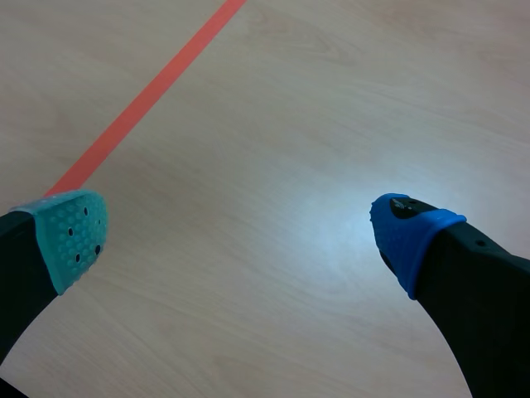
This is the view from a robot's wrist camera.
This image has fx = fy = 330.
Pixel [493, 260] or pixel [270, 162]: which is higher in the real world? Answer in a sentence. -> It's pixel [493, 260].
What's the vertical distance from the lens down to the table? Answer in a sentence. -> It's 10.9 inches up.
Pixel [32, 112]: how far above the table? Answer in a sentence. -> It's 0.0 inches up.
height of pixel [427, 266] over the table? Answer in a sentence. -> Its height is 7.6 inches.
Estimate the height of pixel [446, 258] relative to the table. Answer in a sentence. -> It's 7.9 inches up.
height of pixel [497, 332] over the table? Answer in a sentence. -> It's 8.3 inches up.
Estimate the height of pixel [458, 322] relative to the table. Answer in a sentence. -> It's 7.9 inches up.
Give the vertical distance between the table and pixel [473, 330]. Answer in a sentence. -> It's 8.0 inches up.
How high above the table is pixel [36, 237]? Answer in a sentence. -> Its height is 7.6 inches.
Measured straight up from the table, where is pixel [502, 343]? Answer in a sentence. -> It's 8.3 inches up.
